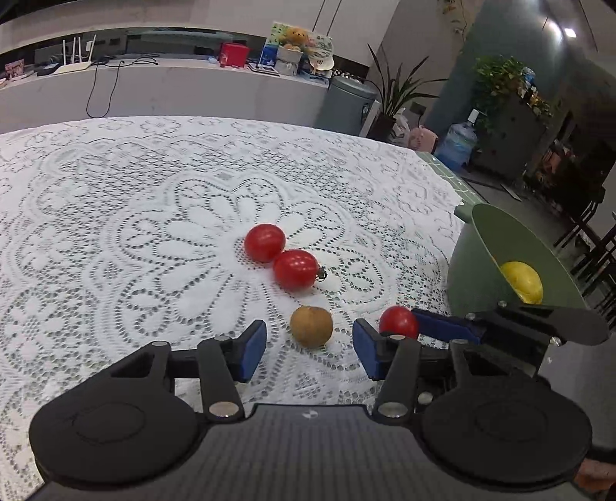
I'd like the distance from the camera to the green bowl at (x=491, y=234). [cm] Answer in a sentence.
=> Measured from the camera, the green bowl at (x=491, y=234) is 29.1 cm away.
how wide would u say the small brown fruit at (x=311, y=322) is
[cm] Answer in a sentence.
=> A grasp on the small brown fruit at (x=311, y=322) requires a jaw opening of about 2.6 cm.
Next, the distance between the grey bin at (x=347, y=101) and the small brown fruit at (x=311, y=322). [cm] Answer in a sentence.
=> In the real scene, the grey bin at (x=347, y=101) and the small brown fruit at (x=311, y=322) are separated by 141.5 cm, point to point.
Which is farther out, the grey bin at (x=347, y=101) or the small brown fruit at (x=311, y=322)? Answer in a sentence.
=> Of the grey bin at (x=347, y=101) and the small brown fruit at (x=311, y=322), the one with the larger depth is the grey bin.
